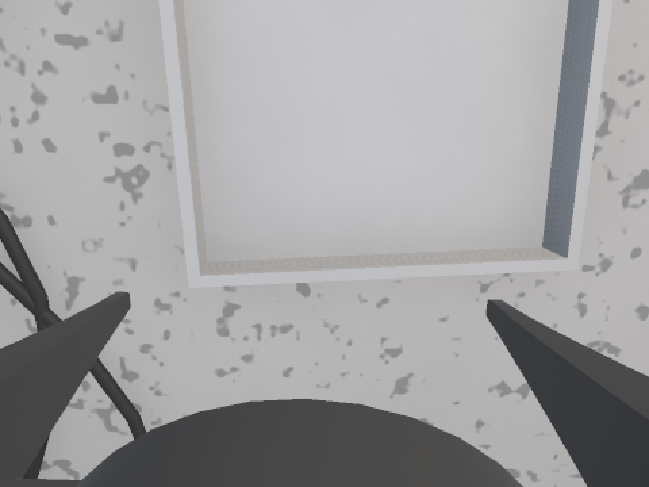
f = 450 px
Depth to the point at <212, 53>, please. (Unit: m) roughly 0.157 meters
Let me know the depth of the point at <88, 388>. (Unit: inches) roughly 7.5 inches
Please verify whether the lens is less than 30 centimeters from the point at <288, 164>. yes
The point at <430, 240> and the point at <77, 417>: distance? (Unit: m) roughly 0.170 meters
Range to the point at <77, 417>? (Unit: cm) roughly 19.2 centimeters
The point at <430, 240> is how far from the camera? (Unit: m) roughly 0.183 meters
